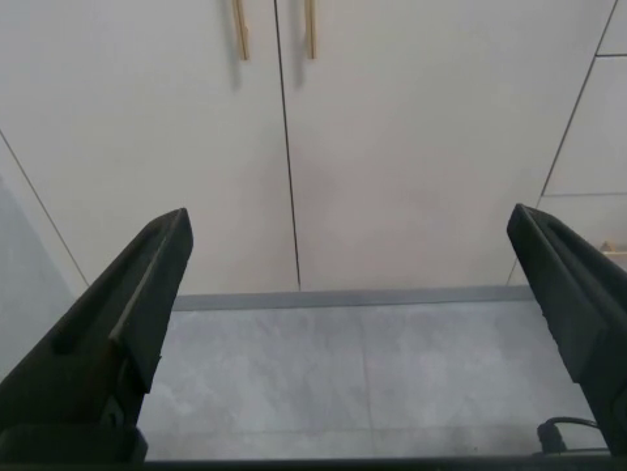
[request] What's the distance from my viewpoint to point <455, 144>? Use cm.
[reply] around 64 cm
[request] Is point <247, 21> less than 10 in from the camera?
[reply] no
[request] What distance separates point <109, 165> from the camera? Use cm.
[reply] around 64 cm
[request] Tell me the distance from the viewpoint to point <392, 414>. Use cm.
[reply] around 79 cm
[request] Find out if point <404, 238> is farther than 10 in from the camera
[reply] yes
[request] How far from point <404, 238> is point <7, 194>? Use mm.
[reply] around 657 mm
